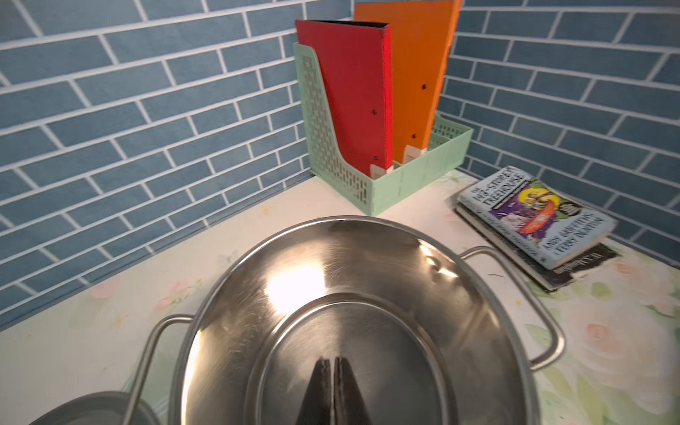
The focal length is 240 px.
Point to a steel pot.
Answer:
(367, 258)

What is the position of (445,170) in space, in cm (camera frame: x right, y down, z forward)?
(29.1, -13.7, 61.0)

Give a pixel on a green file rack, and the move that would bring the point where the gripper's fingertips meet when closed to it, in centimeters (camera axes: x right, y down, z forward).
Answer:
[404,184], offset (16.1, -13.9, 43.6)

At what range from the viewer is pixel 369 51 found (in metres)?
0.345

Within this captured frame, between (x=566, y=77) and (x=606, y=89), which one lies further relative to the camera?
(x=566, y=77)

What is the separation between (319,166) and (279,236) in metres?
0.393

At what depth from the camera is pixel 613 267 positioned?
0.404 meters

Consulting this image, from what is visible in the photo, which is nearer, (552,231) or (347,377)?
(347,377)

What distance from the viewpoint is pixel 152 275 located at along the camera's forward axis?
46.2 centimetres

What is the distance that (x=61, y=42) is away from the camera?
1.043ft

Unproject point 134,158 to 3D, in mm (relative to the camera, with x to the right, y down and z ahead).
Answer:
(-353, -116, 425)

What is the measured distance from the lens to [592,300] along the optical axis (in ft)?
1.206

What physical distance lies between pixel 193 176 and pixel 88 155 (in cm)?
15.5

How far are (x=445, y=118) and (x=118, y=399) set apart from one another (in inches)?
32.78

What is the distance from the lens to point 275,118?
543 mm

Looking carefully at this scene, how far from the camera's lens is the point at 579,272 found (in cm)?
37.8

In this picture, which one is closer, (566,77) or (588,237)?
(588,237)

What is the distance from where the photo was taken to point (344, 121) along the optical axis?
0.473m

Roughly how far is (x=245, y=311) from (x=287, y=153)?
0.427 metres
